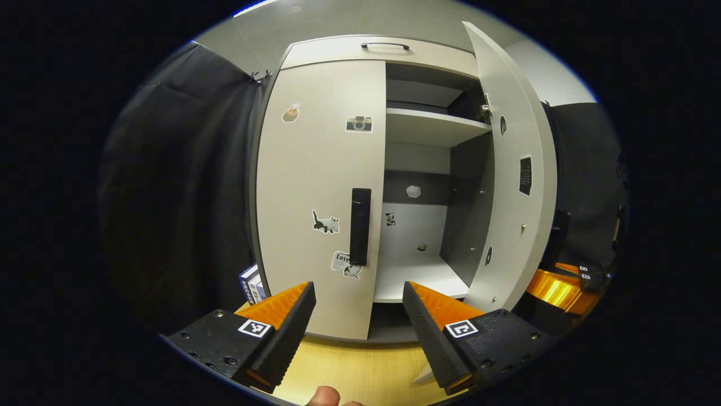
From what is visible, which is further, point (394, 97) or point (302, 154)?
point (394, 97)

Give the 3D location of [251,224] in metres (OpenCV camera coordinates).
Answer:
(-0.232, 0.043, 0.329)

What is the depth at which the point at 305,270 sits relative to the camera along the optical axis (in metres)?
0.341

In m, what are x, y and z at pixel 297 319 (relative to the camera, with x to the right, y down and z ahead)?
(-0.041, 0.082, 0.088)

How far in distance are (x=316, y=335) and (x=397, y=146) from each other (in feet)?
2.408

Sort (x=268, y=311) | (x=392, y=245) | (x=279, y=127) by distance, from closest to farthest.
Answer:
(x=268, y=311) → (x=279, y=127) → (x=392, y=245)

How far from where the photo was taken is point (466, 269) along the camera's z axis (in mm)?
392

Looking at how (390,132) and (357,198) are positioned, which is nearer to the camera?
(357,198)

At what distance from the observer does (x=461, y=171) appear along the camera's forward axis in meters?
0.475

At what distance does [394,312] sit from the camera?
0.500 m

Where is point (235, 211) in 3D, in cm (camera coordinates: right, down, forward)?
(-60.3, 2.7, 70.9)

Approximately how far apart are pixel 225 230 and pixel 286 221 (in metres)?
0.574

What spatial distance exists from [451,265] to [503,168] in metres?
0.371

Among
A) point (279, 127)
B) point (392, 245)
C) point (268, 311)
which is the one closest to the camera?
point (268, 311)

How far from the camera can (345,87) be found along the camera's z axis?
277mm

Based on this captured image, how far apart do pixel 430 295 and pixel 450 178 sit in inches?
21.21

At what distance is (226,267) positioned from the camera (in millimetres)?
618

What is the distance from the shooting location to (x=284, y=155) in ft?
1.010

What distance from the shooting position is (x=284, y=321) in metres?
0.076

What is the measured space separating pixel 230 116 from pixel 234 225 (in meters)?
0.593

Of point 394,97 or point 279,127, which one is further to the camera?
point 394,97

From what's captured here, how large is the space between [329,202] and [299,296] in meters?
0.219

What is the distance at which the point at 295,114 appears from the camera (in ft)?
0.967
